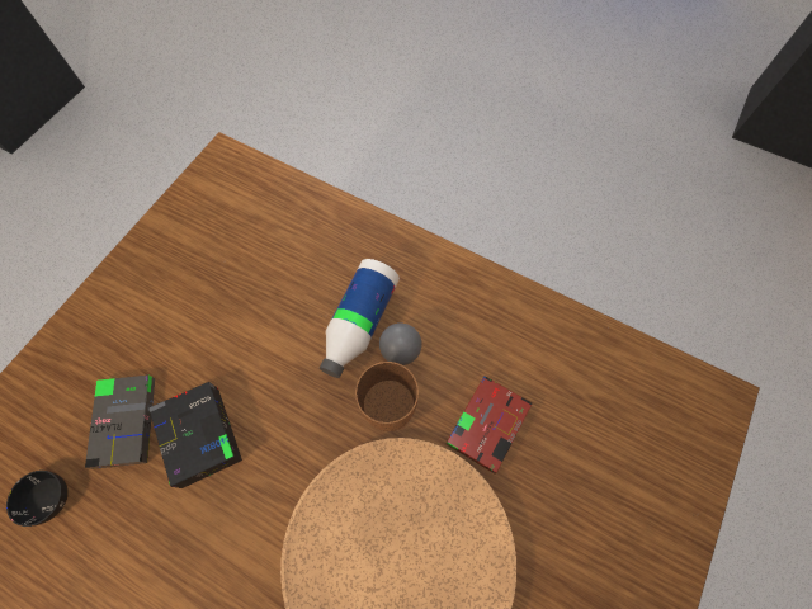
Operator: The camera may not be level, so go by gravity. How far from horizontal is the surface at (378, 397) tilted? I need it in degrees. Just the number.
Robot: 0
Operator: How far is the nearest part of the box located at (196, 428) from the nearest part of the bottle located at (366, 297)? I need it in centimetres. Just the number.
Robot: 13
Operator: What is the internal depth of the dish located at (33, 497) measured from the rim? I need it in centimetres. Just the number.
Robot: 2
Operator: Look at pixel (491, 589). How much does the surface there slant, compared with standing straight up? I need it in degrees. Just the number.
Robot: 70
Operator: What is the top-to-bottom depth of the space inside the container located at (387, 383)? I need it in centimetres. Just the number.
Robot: 7
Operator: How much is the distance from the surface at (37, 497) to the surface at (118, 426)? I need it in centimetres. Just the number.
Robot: 12
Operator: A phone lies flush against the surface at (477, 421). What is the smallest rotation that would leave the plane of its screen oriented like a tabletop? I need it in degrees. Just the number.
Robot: 0
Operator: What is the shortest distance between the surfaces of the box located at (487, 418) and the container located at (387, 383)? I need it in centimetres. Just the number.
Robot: 5
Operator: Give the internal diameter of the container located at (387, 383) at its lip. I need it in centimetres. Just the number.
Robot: 7
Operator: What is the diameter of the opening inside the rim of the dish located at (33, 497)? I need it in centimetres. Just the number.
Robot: 6
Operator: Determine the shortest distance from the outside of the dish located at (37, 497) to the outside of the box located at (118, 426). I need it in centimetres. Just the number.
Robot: 3
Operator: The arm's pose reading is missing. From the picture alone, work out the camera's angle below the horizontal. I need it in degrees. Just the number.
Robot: 66
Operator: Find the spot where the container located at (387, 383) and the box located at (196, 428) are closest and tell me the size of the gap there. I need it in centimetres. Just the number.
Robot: 16
